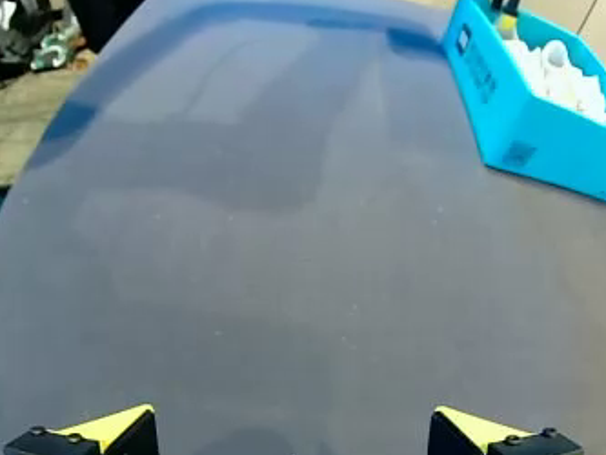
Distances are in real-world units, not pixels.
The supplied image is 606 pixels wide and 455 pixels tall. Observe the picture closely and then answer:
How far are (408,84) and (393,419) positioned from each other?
507 millimetres

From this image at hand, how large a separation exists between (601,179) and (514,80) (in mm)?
231

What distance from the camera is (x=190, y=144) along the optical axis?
0.465m

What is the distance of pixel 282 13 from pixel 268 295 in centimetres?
60.5

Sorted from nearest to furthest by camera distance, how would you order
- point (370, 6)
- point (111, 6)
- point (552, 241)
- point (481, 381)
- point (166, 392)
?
point (166, 392) < point (481, 381) < point (552, 241) < point (370, 6) < point (111, 6)

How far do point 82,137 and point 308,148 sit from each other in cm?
31.3

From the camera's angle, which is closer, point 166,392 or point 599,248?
point 166,392

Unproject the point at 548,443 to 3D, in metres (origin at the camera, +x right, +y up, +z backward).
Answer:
(0.058, -0.048, -0.065)

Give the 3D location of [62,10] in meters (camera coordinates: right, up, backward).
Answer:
(-1.622, 1.573, -1.958)

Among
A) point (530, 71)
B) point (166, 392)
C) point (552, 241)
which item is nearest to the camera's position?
point (166, 392)

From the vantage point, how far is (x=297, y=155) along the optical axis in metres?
0.470

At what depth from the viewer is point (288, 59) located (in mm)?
594

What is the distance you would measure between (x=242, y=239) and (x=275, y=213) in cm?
4.8

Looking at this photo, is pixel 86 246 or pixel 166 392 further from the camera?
pixel 86 246

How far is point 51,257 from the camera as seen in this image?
36.0cm

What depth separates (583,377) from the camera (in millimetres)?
342

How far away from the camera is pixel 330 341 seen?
34.4cm

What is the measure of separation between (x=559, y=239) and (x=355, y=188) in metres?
0.302

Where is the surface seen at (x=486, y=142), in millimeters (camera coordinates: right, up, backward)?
(264, 129, -503)

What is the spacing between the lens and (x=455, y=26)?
24.42 inches

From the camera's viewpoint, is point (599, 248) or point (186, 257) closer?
point (186, 257)

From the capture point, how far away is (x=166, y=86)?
20.92 inches

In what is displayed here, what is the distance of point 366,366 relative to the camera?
0.334 m
